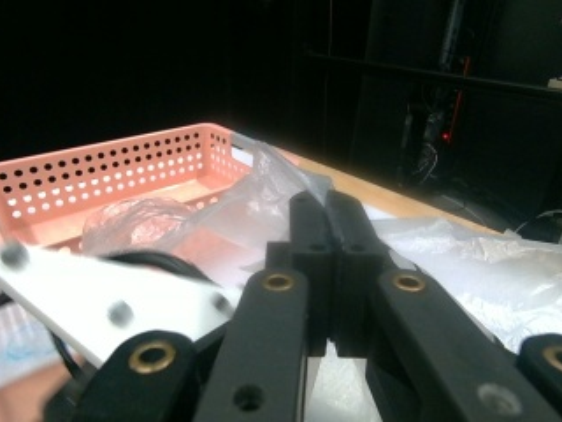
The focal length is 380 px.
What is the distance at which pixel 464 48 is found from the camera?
1.79 metres

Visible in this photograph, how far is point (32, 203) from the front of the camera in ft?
1.48

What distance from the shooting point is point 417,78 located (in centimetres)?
111.2

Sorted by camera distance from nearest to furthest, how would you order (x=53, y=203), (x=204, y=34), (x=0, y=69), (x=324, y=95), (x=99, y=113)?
(x=53, y=203), (x=0, y=69), (x=99, y=113), (x=204, y=34), (x=324, y=95)

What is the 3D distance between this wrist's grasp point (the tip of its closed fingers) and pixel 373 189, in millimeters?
503

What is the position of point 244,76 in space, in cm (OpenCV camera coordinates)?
(-12.1, -45.7, 130.1)

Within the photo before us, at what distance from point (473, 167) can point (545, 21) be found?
66.4 centimetres

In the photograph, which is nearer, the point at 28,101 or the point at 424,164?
the point at 28,101

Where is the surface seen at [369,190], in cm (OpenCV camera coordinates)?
(13.7, -3.1, 58.5)

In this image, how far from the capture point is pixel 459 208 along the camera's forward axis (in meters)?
1.82

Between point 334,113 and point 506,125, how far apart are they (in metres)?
0.78

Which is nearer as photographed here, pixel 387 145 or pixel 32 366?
pixel 32 366

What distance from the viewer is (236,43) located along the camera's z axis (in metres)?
1.25

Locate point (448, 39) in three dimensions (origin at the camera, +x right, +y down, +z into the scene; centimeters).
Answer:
(79.1, -80.7, 176.8)

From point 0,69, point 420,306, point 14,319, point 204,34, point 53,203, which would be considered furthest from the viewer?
point 204,34

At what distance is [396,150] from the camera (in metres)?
1.74

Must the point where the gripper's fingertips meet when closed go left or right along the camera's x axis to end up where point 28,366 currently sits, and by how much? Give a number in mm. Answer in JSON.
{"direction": "left", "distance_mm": 200}

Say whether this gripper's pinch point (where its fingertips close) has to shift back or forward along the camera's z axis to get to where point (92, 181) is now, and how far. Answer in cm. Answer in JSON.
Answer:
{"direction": "forward", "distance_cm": 37.7}

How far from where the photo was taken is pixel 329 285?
0.267ft

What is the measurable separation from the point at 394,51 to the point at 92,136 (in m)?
1.25

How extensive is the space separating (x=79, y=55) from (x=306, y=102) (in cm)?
80.1

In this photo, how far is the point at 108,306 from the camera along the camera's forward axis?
0.10 metres

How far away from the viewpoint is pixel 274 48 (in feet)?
4.40

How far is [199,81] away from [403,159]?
107.0cm

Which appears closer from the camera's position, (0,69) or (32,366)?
(32,366)

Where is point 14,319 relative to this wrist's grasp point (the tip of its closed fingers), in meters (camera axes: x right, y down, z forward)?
(-0.240, 0.086, 0.219)

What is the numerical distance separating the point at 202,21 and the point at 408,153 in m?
1.16
